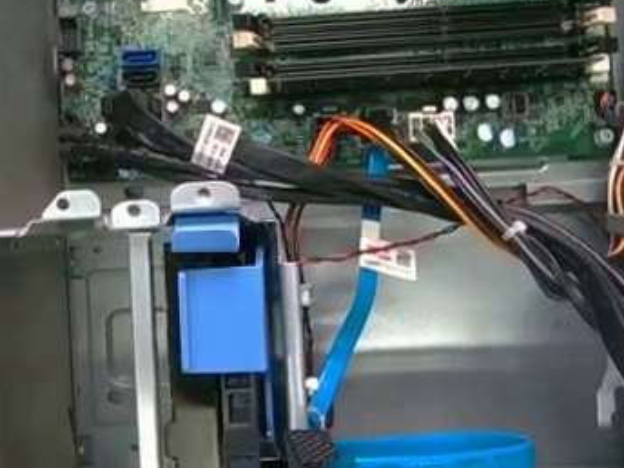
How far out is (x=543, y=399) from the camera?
0.34 metres

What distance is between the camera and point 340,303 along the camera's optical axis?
1.112 feet

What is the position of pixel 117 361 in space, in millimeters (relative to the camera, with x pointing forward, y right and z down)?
(329, -90, 59)

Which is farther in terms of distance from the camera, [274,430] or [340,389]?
[340,389]

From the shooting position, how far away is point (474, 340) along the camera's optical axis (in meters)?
0.34

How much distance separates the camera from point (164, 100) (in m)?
0.31

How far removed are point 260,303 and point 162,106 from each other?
0.511 feet

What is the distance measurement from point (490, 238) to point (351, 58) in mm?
97

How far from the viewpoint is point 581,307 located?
258 mm

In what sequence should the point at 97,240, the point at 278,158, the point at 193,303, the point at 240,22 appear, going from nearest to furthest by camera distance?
the point at 193,303, the point at 278,158, the point at 240,22, the point at 97,240

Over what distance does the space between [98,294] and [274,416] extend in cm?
16.6

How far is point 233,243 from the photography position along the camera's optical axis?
0.576 feet

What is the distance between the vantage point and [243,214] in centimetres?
18.5

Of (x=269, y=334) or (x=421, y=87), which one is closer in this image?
(x=269, y=334)

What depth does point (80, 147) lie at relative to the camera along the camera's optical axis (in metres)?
0.28

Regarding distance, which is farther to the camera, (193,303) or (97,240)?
(97,240)

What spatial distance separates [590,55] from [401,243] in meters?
0.12

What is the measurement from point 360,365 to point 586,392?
0.10 meters

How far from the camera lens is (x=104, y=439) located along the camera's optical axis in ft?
1.08

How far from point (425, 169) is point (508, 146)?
0.07 meters

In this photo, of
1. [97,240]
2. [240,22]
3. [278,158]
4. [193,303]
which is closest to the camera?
[193,303]

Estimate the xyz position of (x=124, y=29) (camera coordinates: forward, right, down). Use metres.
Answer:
(0.313, -0.084, -0.092)

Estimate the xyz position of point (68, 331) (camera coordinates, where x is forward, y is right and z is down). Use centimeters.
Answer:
(32.3, -11.2, 4.5)
